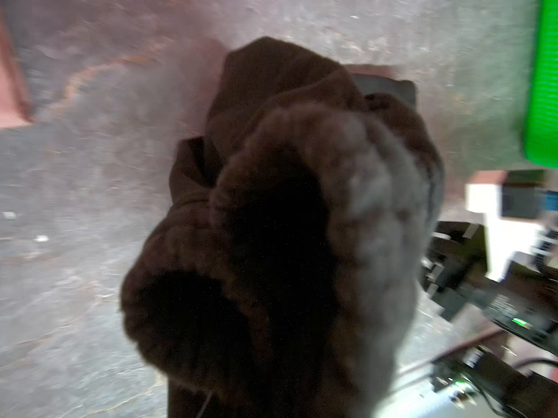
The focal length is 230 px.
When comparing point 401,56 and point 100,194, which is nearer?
point 100,194

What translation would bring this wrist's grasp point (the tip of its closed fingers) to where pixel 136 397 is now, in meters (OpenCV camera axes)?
(-0.160, 0.156, 0.171)

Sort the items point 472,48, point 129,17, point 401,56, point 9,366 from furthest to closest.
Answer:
point 472,48 > point 401,56 > point 9,366 > point 129,17

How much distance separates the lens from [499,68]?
35.6 cm

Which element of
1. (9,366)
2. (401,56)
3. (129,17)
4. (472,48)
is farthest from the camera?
(472,48)

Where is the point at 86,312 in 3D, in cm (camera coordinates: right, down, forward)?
(-19.5, 9.8, 22.6)

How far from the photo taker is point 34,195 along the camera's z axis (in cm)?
19.1

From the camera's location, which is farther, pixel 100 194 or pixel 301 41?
pixel 301 41

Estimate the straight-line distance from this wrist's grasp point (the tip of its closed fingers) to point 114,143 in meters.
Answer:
0.210

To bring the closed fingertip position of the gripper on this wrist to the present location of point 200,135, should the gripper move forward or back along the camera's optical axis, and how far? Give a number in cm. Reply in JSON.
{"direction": "forward", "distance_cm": 13.6}

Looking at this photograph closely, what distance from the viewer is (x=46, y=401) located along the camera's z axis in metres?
0.230

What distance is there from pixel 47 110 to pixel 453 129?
47.2cm

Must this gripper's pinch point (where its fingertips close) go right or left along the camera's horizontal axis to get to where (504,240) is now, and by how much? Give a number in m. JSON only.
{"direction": "right", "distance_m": 0.208}

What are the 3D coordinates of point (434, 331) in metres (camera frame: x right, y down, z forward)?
(0.276, 0.206, 0.443)

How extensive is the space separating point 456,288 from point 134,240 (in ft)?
1.091

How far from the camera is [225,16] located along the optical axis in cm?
21.6

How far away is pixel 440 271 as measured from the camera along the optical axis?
26.1cm

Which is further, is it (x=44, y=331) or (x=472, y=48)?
(x=472, y=48)

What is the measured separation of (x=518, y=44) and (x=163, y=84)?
0.484 meters

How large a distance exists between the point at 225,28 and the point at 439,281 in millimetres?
325

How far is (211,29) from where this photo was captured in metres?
0.214

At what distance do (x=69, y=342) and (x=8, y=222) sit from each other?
4.92 inches

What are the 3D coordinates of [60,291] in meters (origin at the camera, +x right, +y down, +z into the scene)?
(-0.212, 0.074, 0.214)

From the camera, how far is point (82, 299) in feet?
0.729

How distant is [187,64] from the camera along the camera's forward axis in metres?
0.213

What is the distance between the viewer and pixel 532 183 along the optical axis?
19.6 cm

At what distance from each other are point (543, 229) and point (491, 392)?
1.216 ft
